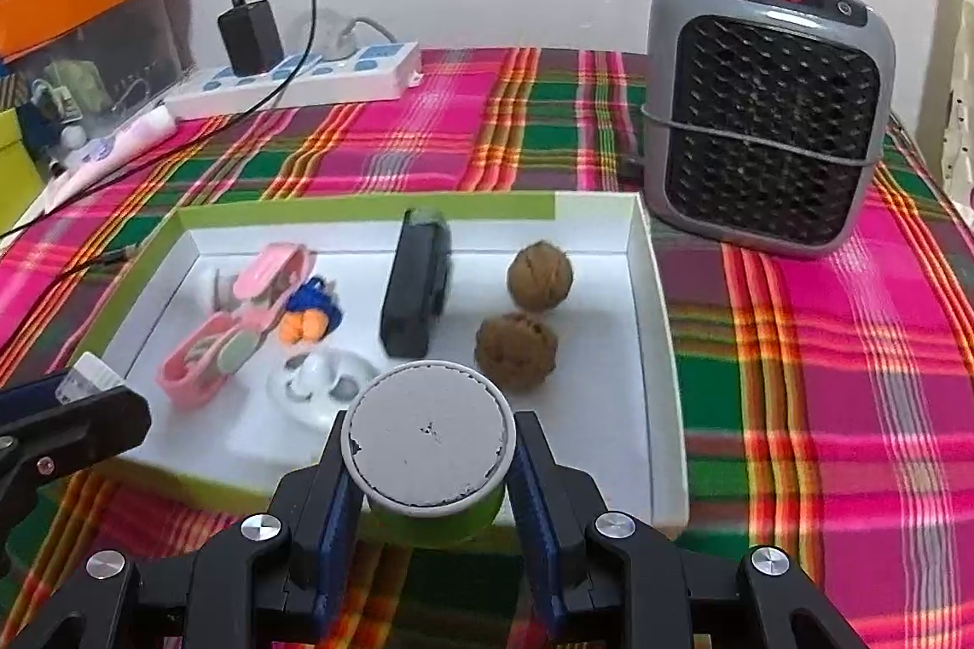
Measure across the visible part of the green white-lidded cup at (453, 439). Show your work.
Physical size: about 3.3 cm
Edge pixels: (364, 491), (510, 406)
Size in the image = sqrt((510 - 364)^2 + (491 - 406)^2) = 169 px
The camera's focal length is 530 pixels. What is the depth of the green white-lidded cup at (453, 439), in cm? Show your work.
Depth = focal length * physical size / size in the image = 530 * 3.3 / 169 = 10.3 cm
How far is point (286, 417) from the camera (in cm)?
20.2
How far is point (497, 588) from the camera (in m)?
0.145
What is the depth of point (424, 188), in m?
0.300
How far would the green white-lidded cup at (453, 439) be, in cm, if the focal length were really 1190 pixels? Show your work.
Depth = focal length * physical size / size in the image = 1190 * 3.3 / 169 = 23.2 cm
